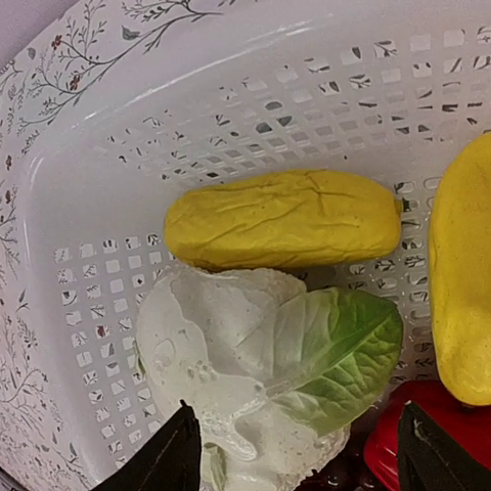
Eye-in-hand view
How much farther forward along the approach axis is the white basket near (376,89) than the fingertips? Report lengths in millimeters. 56
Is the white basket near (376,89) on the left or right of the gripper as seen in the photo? right
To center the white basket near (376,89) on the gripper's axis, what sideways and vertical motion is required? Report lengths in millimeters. 27 to the right / 88 up
